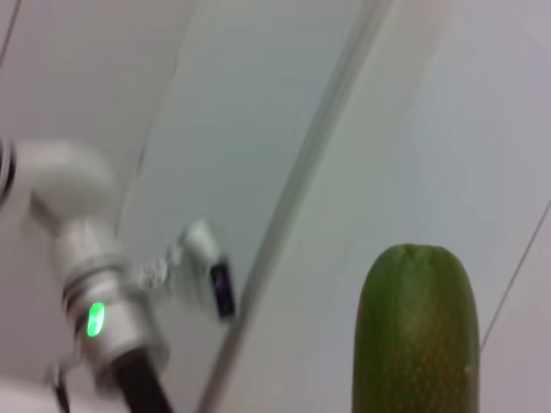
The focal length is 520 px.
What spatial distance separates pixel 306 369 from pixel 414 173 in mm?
369

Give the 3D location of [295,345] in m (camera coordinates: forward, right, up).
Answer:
(0.931, 0.026, -0.244)

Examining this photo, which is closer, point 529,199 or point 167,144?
point 529,199

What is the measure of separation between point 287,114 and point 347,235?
0.424 metres

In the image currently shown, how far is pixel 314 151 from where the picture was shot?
1.160 metres

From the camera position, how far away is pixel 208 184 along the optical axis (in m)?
1.234

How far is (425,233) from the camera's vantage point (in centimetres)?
68.5

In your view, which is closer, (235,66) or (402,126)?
(402,126)

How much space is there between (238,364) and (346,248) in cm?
44.9

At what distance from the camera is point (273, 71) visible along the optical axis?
1.178 metres

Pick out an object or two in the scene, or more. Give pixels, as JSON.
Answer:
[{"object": "cucumber", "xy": [417, 336]}]

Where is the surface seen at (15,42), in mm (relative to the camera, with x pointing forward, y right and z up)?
(1109, -561, 350)

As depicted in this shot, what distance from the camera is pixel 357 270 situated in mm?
814

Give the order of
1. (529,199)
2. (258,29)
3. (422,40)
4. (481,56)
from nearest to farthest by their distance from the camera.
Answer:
(529,199) → (481,56) → (422,40) → (258,29)

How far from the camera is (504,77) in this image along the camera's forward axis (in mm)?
640

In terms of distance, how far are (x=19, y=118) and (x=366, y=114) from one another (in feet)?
2.482

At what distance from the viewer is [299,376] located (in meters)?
0.879

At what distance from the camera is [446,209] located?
66.2 cm
